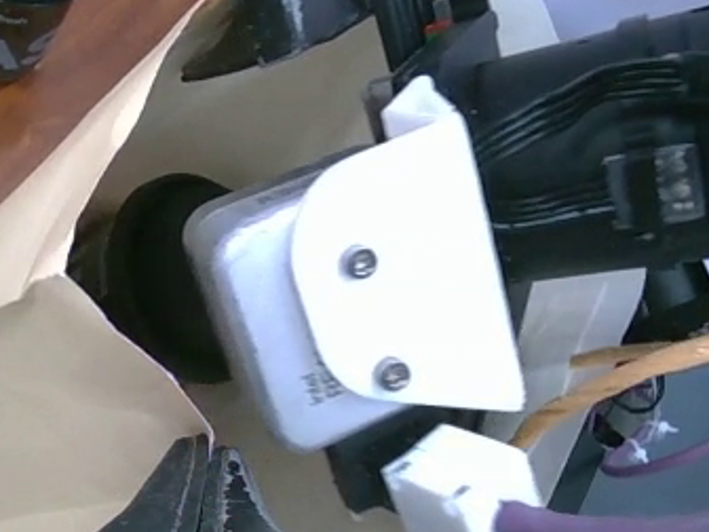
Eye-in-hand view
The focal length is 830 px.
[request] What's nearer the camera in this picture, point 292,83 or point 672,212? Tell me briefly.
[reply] Should be point 672,212.
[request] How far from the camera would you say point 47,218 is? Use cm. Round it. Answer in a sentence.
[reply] I'd estimate 14 cm.
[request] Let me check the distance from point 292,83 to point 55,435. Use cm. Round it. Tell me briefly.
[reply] roughly 17 cm
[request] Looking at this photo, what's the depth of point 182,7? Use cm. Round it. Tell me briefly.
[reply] 55 cm.
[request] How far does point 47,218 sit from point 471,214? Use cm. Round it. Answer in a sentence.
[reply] My estimate is 7 cm.
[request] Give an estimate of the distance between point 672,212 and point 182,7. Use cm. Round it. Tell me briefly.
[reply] Approximately 44 cm.
